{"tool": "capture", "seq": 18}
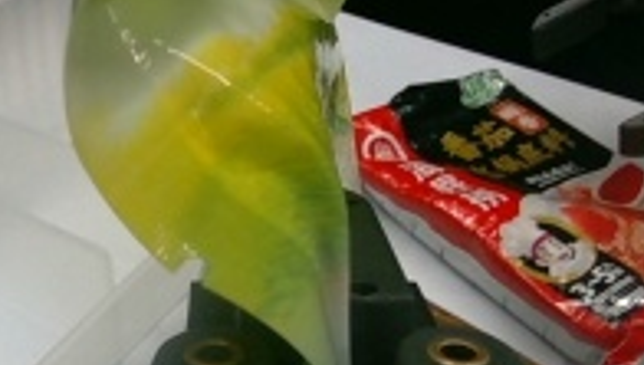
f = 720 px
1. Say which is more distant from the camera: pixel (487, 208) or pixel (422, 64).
Pixel (422, 64).
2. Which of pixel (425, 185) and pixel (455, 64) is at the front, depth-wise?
Pixel (425, 185).
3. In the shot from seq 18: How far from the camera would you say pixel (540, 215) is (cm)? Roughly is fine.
35 cm.
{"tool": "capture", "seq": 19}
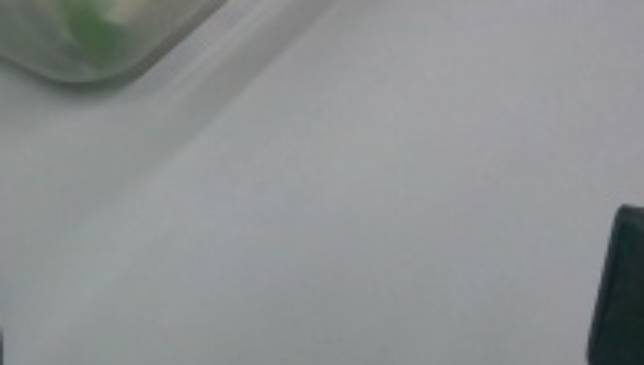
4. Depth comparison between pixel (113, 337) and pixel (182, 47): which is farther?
Pixel (182, 47).
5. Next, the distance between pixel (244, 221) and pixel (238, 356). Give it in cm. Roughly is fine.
4 cm.
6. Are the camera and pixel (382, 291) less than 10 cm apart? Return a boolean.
False
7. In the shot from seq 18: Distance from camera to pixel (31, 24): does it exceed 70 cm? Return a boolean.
False
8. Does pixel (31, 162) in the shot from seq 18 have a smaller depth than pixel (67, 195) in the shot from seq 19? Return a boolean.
False
